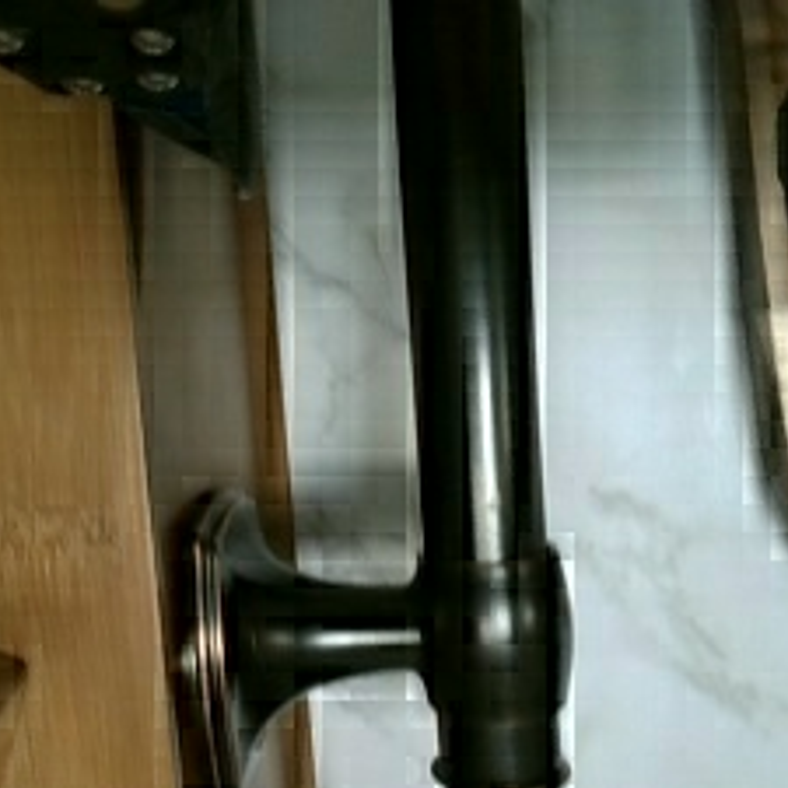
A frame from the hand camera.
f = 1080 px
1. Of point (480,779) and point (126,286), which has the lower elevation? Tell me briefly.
It's point (480,779).
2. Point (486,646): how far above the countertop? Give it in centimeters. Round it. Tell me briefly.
Its height is 9 centimeters.
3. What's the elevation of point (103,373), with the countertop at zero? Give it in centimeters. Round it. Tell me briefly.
It's 13 centimeters up.
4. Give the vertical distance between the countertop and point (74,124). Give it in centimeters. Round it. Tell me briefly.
It's 13 centimeters up.
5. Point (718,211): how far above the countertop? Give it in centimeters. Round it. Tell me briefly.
Its height is 0 centimeters.
